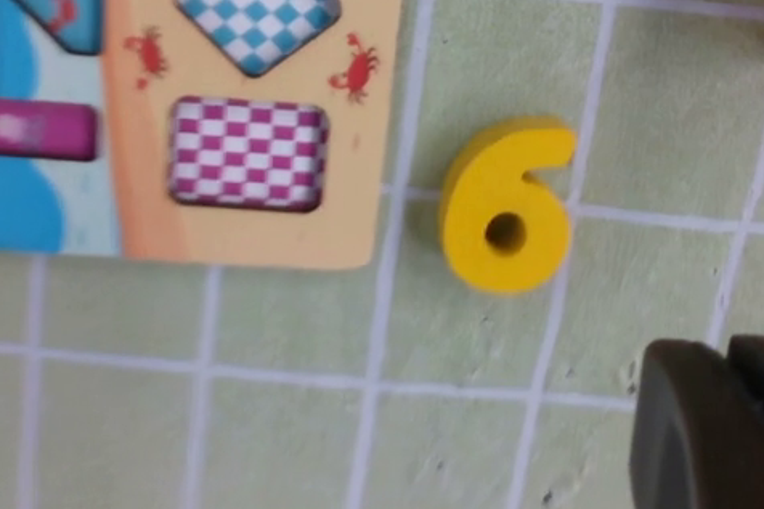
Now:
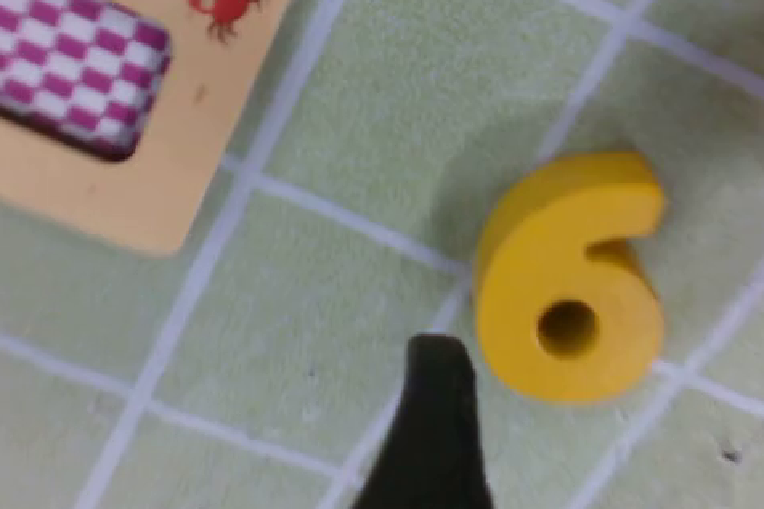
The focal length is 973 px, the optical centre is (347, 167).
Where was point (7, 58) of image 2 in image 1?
[219, 169]
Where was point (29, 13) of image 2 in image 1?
[226, 133]
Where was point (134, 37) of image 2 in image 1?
[298, 124]
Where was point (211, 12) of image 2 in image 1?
[346, 85]
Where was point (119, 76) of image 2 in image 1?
[295, 154]
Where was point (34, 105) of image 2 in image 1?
[244, 194]
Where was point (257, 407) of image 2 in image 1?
[458, 360]
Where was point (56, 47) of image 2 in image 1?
[249, 149]
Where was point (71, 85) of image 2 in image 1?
[265, 172]
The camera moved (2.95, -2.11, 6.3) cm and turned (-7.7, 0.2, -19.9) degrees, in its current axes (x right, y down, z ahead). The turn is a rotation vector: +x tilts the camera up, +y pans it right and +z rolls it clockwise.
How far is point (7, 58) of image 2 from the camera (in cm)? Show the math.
Match in image 1: (219, 169)
Lens distortion: small
Without the rotation = (219, 169) rotated by (7.7, -0.2, 19.9) degrees = (244, -5)
Shift in x = 244 − 7 = 237 px
Pixels from centre = 244 − 347 = -103 px
Depth = (focal length × move right − pixels from centre × move ahead) / shift = (973 × 2.95 − (-103) × 6.3) / 237 = (2870.35 − (-648.9)) / 237 = 3519.25 / 237 = 14.8 cm
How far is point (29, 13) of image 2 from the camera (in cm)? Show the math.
Match in image 1: (226, 133)
Lens distortion: small
Without the rotation = (226, 133) rotated by (7.7, -0.2, 19.9) degrees = (262, -37)
Shift in x = 262 − 29 = 233 px
Pixels from centre = 262 − 347 = -85 px
Depth = (focal length × move right − pixels from centre × move ahead) / shift = (973 × 2.95 − (-85) × 6.3) / 233 = (2870.35 − (-535.5)) / 233 = 3405.85 / 233 = 14.6 cm
